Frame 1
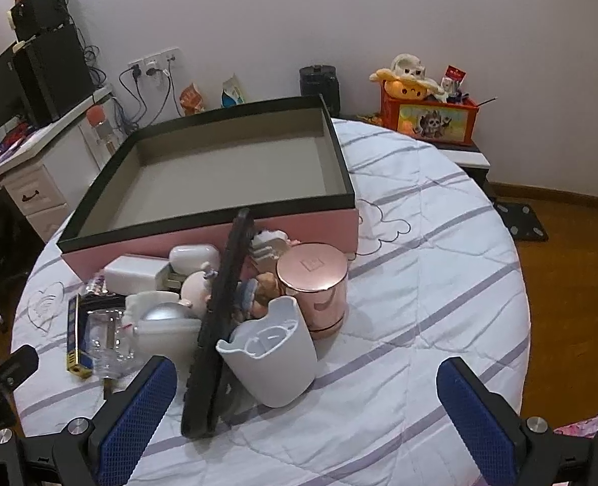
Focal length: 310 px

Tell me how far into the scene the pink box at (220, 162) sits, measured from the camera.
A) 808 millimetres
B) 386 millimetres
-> B) 386 millimetres
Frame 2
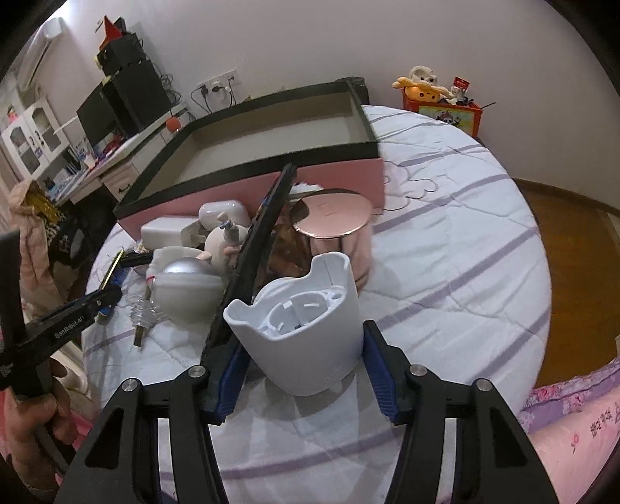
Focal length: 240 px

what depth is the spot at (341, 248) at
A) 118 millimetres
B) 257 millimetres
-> A) 118 millimetres
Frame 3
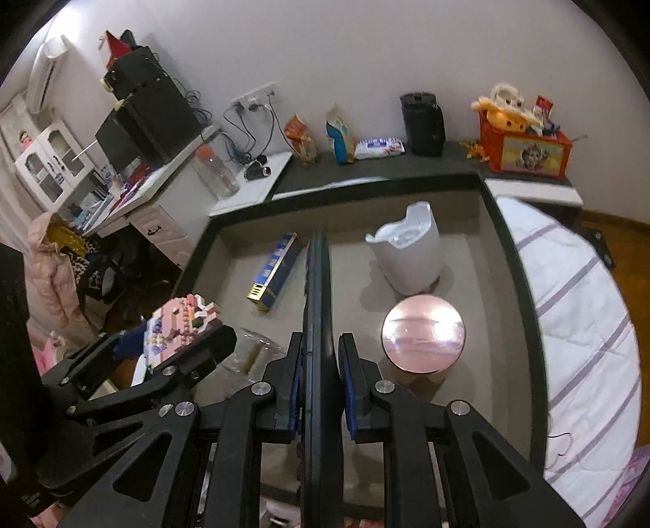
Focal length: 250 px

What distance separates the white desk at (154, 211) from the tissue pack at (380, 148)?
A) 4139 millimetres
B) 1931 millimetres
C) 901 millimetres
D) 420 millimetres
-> C) 901 millimetres
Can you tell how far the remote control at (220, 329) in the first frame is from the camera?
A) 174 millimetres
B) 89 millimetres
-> A) 174 millimetres
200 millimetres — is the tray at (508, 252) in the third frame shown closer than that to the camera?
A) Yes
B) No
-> A) Yes
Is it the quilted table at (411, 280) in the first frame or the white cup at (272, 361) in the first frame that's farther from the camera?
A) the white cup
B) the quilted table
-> B) the quilted table
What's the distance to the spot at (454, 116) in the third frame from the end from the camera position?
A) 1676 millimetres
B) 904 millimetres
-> B) 904 millimetres
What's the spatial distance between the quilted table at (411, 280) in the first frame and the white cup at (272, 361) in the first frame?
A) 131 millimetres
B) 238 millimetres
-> A) 131 millimetres
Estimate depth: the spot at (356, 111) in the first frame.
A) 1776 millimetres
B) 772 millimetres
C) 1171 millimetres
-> C) 1171 millimetres
